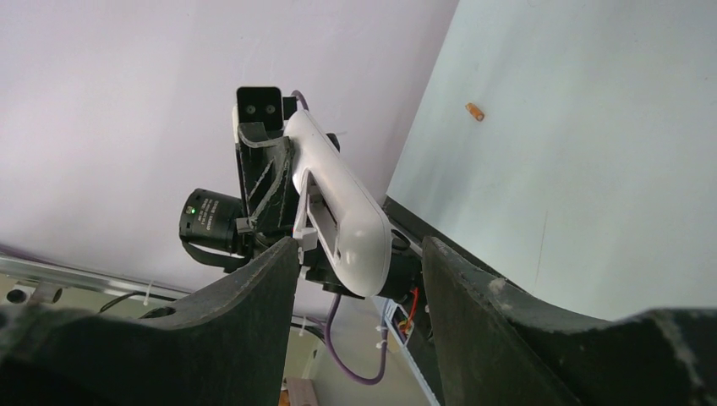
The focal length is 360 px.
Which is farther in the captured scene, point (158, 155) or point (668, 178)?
point (158, 155)

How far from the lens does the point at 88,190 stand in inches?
25.85

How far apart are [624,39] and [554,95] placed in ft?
0.234

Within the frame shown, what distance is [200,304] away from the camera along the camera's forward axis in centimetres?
8.1

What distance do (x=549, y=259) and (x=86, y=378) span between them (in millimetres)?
327

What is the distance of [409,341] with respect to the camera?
46.5 cm

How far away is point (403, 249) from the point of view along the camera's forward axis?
538mm

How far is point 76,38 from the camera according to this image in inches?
23.91

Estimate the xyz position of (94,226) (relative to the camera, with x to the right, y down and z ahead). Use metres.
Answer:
(-0.498, 0.040, 0.671)

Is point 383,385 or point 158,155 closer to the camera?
point 383,385

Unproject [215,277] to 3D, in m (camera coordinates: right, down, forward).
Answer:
(-0.299, 0.148, 0.742)

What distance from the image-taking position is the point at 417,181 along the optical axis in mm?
610

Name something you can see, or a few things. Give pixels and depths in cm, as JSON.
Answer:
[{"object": "battery", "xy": [475, 111], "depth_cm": 48.4}]

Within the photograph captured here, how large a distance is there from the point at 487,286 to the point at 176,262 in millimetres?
748

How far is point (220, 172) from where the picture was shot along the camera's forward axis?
0.707m

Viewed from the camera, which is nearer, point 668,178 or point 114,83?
point 668,178

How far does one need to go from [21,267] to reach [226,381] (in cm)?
80.7

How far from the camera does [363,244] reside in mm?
151
